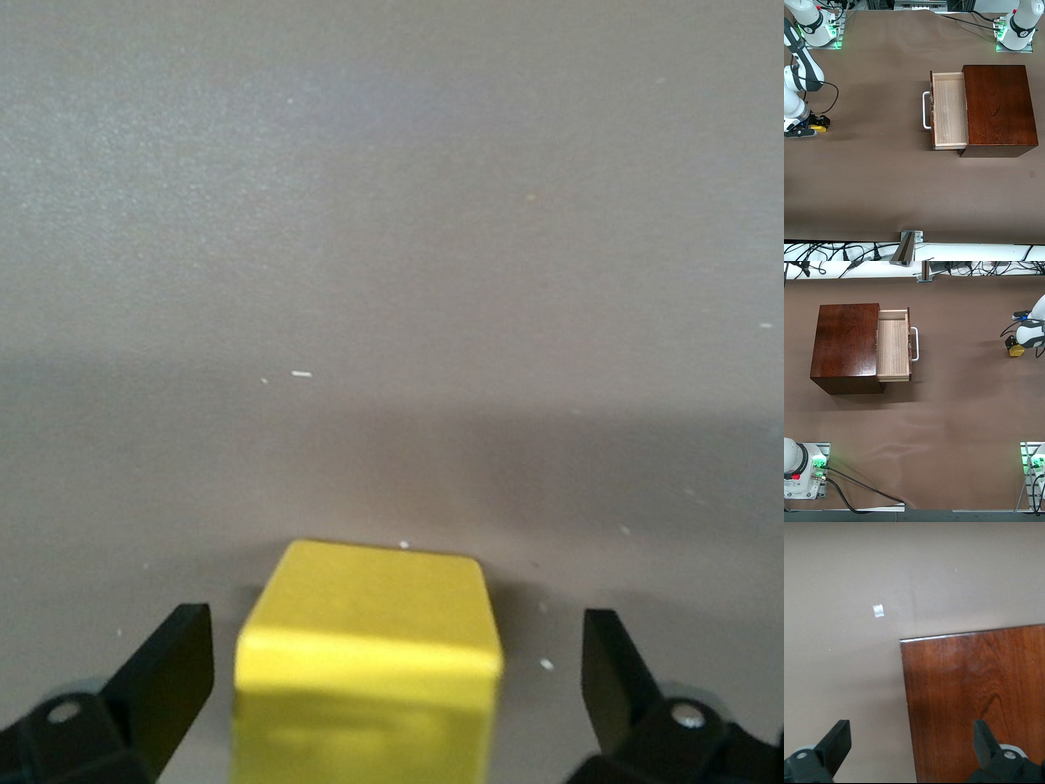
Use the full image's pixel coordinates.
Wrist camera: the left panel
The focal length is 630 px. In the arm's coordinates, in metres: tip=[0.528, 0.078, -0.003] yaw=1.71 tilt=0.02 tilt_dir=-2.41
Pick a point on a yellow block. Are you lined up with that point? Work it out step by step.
Yellow block: pixel (372, 653)
Going straight down, the gripper lands at: (403, 624)
Offset right in the picture ~ -0.002 m
Offset up in the picture ~ 0.014 m (as if seen from straight overhead; perspective puts the point's pixel below the landing spot)
Picture right, in the arm's axes = (cos(yaw), sin(yaw)) = (cos(1.71), sin(1.71)) = (-0.139, 0.990)
Picture up, in the arm's axes = (-sin(yaw), cos(yaw)) = (-0.990, -0.139)
Move = offset right * picture right + offset up * picture up = -0.002 * (-0.139, 0.990) + 0.014 * (-0.990, -0.139) = (-0.014, -0.004) m
Goal = tip + move = (0.528, 0.078) + (-0.014, -0.004) = (0.514, 0.074) m
Distance to move = sqrt((-0.014)**2 + (-0.004)**2) = 0.015 m
Lined up (within 0.02 m)? 0.015 < 0.02, so yes
